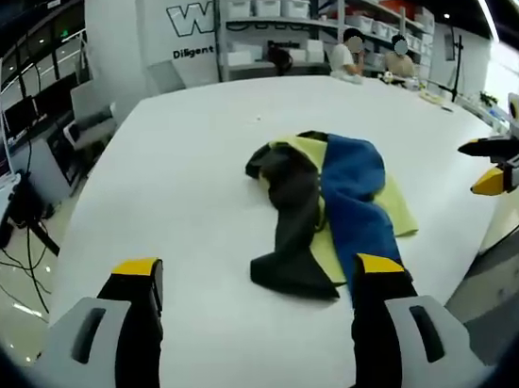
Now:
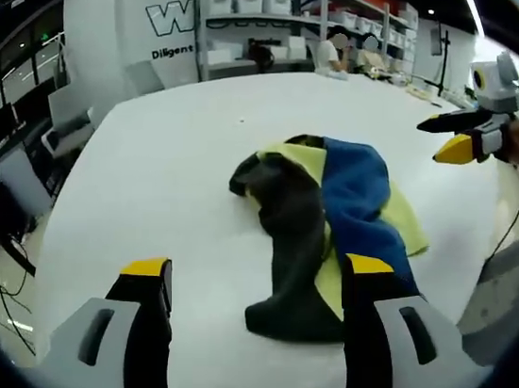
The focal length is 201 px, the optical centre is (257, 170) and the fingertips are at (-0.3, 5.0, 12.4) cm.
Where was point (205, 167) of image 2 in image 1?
[224, 155]
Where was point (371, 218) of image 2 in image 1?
[363, 199]
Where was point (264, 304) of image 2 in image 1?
[266, 259]
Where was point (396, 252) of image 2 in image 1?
[383, 231]
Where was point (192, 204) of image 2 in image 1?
[211, 184]
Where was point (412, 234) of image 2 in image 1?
[401, 217]
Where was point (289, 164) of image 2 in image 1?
[295, 152]
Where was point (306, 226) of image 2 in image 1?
[304, 200]
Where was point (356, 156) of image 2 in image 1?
[353, 149]
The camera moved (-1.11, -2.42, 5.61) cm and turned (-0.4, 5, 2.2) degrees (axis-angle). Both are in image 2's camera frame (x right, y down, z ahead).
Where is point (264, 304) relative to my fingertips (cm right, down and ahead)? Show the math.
Same point in image 1: (266, 259)
Lens distortion: too large to triangulate
Estimated depth: about 14.6 cm
Right of the camera: about 0.7 cm
Down from the camera: about 11.7 cm
Offset = (right, down, depth) - fingertips = (0.7, 11.7, 14.6) - (-0.3, 5.0, 12.4) = (1.0, 6.7, 2.2) cm
Between the fingers? no
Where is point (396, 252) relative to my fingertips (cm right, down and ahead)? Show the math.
Same point in image 1: (383, 231)
Lens distortion: too large to triangulate
Estimated depth: about 17.0 cm
Right of the camera: about 15.6 cm
Down from the camera: about 9.2 cm
Offset = (right, down, depth) - fingertips = (15.6, 9.2, 17.0) - (-0.3, 5.0, 12.4) = (15.9, 4.2, 4.6) cm
Between the fingers? no
